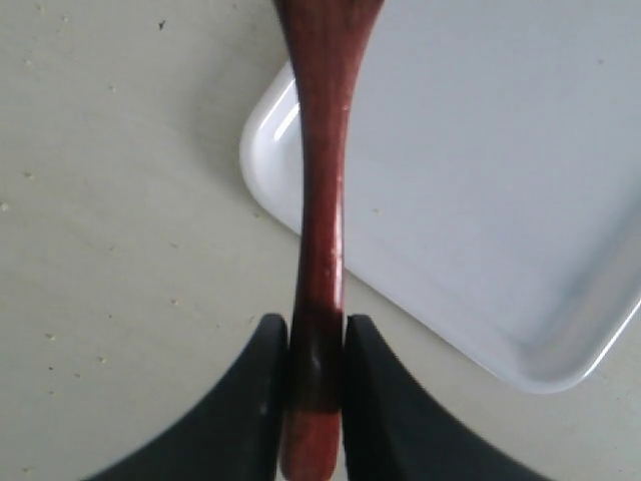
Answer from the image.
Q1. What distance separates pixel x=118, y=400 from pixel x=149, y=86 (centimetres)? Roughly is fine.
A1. 14

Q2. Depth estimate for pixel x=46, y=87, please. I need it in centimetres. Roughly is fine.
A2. 22

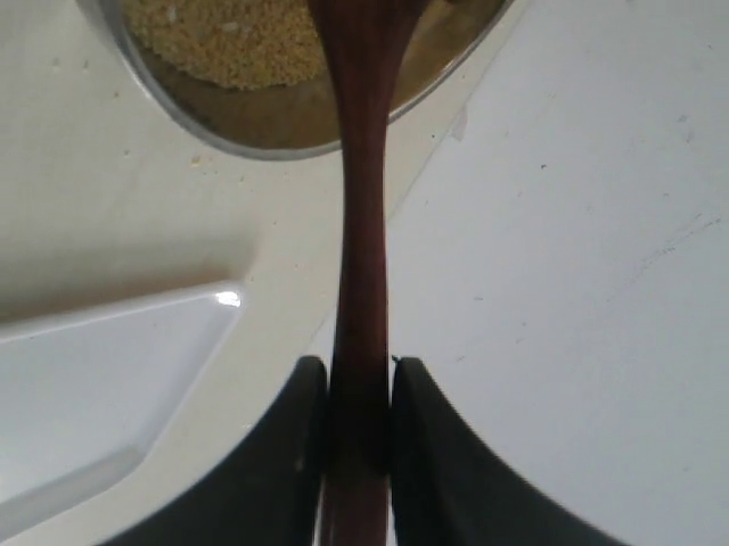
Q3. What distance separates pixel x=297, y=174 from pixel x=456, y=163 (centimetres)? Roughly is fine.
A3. 14

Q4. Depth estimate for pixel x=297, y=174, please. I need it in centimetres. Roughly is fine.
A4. 29

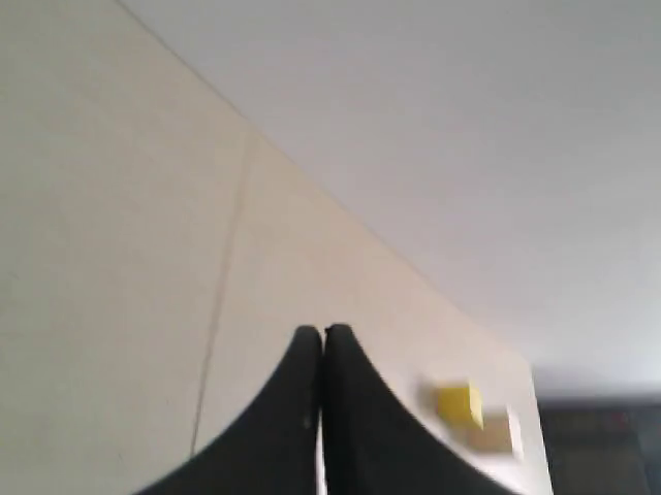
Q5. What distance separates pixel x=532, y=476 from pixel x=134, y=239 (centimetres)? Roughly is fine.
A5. 119

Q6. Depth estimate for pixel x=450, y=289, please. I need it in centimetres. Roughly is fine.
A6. 101

